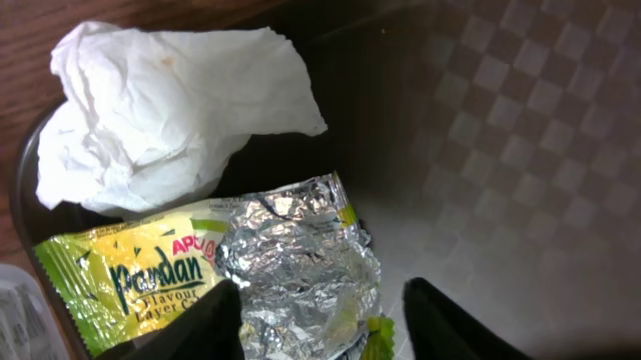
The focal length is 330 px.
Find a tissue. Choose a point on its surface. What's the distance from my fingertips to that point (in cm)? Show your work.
Where the fingertips would meet: pixel (319, 295), depth ≈ 9.5 cm
Tissue: pixel (174, 93), depth ≈ 11.1 cm
Ahead = object depth − fingertip depth = 11.1 − 9.5 = 1.6 cm
Right of the fingertips ≈ -5.0 cm
Down from the fingertips ≈ -6.3 cm
Total distance = √(ahead² + right² + down²) = √(1.6² + (-5.0)² + (-6.3)²) = 8.2 cm
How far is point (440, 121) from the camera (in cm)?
13.9
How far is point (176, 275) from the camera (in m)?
0.138
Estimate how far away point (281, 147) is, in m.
0.143
